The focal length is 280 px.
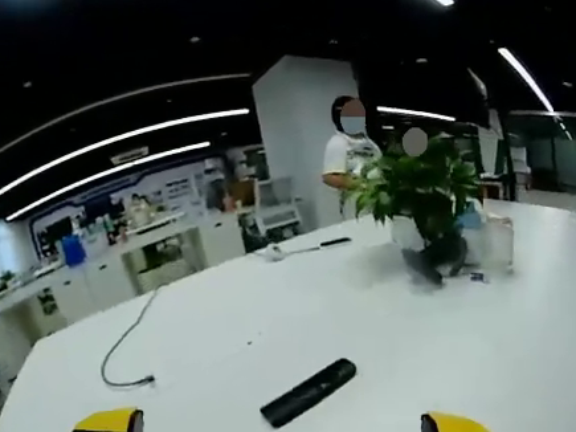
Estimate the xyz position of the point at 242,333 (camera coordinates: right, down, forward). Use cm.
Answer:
(-9.2, 23.3, 52.3)

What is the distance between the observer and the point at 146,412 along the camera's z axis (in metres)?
0.320

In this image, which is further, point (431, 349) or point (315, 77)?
point (315, 77)

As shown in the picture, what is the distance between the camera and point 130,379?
0.410 m

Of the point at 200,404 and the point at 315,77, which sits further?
the point at 315,77

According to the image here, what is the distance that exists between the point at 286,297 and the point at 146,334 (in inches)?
14.45

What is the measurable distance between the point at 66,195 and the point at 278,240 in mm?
3526

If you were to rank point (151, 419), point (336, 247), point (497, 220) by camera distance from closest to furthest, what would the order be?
point (151, 419)
point (497, 220)
point (336, 247)

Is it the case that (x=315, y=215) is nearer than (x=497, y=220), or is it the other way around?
(x=497, y=220)

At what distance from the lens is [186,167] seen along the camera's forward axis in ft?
13.773

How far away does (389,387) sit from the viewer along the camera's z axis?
1.001 ft

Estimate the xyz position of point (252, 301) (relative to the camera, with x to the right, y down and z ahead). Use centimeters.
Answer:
(-8.9, 20.9, 66.5)

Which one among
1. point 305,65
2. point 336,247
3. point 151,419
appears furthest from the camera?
point 305,65

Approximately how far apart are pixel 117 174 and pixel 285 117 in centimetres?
281.4

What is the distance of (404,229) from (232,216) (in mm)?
2088

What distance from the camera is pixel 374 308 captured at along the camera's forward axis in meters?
0.518

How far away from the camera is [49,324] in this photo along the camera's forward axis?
82.51 inches

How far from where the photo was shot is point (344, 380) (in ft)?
1.100

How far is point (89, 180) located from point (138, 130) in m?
1.140

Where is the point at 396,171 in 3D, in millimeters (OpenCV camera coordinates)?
(274, -122, 677)

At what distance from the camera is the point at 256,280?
0.795 meters

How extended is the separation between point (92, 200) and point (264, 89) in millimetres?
3000

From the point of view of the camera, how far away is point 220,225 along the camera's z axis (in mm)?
2557
